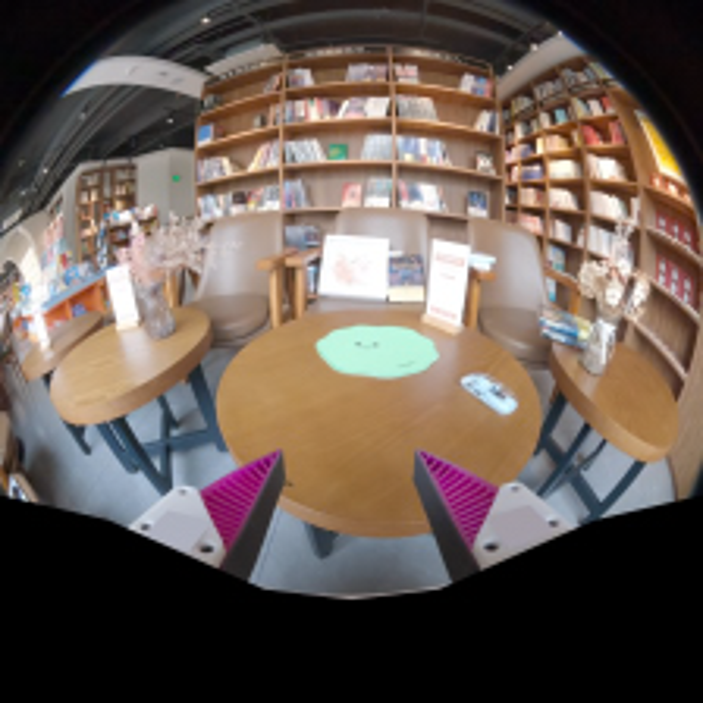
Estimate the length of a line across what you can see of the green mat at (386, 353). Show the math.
True size ≈ 24.7 cm
Edges: (318, 353), (437, 353)
Apparent size = 437 - 318 = 119 px
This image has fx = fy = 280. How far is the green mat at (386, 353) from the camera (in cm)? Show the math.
Distance = focal length · true size / apparent size = 280 · 24.7 / 119 = 58.1 cm
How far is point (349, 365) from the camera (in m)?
0.515
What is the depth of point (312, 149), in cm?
165.8
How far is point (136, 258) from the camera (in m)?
0.455
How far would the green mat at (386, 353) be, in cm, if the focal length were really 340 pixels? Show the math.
Distance = focal length · true size / apparent size = 340 · 24.7 / 119 = 70.6 cm
